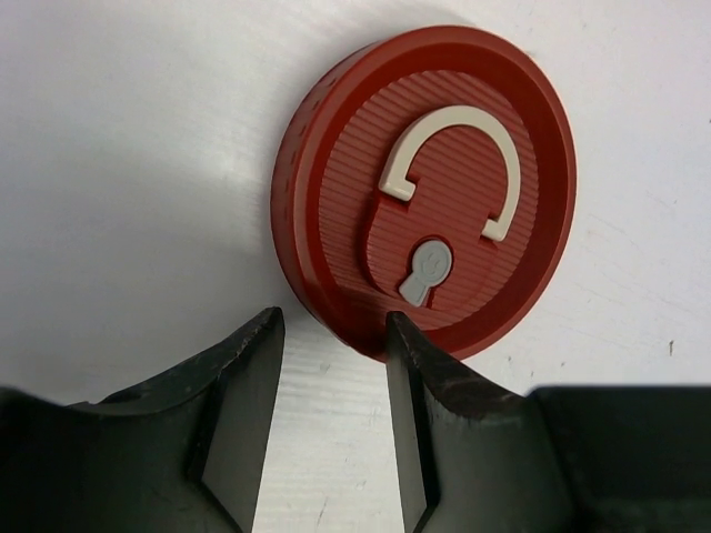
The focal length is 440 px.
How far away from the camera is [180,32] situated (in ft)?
0.390

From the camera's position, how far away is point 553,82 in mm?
171

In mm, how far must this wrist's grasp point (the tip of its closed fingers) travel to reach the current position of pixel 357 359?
26

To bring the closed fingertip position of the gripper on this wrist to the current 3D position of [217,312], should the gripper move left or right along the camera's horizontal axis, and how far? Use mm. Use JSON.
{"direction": "left", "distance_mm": 37}

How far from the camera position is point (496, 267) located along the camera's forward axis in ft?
0.547

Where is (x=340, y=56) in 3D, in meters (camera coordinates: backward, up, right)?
(-0.137, 0.068, -0.002)

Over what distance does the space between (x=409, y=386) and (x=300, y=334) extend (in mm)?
67

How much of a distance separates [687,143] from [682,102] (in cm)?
2.1

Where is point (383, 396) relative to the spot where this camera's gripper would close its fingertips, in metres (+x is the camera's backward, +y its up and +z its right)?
(-0.027, -0.034, 0.020)

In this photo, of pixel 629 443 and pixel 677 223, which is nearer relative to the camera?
pixel 629 443

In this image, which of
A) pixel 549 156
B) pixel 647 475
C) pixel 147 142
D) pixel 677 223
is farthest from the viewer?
pixel 677 223

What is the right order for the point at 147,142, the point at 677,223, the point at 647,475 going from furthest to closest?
the point at 677,223 → the point at 147,142 → the point at 647,475

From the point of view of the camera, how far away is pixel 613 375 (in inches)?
9.19

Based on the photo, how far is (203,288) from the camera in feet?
0.454

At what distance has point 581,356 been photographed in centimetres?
21.9

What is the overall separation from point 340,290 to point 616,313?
0.160 meters

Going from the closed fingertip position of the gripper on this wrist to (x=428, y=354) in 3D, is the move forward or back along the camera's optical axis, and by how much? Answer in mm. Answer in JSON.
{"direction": "back", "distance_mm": 48}

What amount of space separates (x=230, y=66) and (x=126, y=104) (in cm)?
3.1

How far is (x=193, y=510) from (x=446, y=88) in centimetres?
13.3

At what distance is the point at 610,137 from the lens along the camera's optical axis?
0.625 ft

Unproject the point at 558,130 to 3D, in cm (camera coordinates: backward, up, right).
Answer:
(-15.5, 5.0, 7.6)

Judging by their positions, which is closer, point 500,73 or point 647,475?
point 647,475

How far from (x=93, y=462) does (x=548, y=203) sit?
165 millimetres

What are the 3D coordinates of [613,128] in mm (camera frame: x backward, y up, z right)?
(-190, 63, 117)

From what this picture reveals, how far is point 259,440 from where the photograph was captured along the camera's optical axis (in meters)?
0.124

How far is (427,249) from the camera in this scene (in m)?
0.148

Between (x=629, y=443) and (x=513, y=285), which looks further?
(x=513, y=285)
